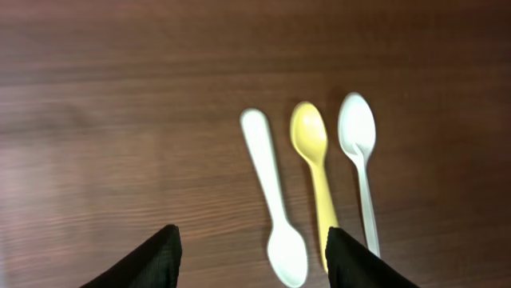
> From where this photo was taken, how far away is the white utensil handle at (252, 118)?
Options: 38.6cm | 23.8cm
23.8cm
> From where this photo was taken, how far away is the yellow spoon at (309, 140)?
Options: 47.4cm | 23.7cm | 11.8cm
23.7cm
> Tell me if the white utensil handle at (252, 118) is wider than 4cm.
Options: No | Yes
No
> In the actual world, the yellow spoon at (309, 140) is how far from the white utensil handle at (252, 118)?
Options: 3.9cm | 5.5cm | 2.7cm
5.5cm
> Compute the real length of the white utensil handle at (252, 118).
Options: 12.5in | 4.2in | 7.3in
4.2in
